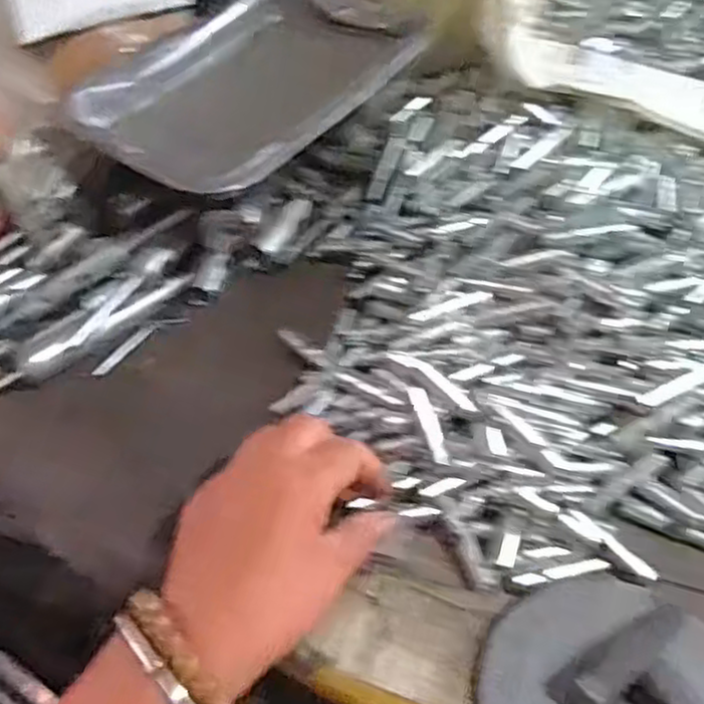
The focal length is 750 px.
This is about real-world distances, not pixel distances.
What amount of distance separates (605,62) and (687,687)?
515mm

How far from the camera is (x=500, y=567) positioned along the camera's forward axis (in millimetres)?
395

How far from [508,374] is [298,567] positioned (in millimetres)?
171

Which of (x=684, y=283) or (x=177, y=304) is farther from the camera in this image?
(x=177, y=304)

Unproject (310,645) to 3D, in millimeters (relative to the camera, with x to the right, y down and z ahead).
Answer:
(-21, 147, 379)

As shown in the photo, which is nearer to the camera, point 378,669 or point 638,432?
point 378,669

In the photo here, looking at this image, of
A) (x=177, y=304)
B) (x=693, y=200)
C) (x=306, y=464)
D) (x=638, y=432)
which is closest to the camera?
(x=306, y=464)

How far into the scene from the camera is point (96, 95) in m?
0.544

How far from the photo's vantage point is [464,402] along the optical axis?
0.439m

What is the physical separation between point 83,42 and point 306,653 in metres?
0.489

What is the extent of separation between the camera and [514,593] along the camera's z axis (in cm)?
39.2

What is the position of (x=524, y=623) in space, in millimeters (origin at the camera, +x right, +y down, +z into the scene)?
(86, 135, 381)

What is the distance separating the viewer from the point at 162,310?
0.523 metres

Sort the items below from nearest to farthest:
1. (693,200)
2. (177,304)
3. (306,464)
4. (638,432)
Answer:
(306,464) → (638,432) → (693,200) → (177,304)

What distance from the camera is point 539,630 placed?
37.8 centimetres

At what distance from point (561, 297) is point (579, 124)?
16.3cm

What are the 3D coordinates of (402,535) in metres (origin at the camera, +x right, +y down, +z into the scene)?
(0.028, 0.104, 0.428)

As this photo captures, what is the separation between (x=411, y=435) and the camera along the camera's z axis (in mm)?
435

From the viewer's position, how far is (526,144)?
540mm

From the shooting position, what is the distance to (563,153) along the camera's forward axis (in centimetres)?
52.0

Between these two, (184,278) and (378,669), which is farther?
(184,278)

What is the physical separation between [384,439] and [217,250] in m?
0.200
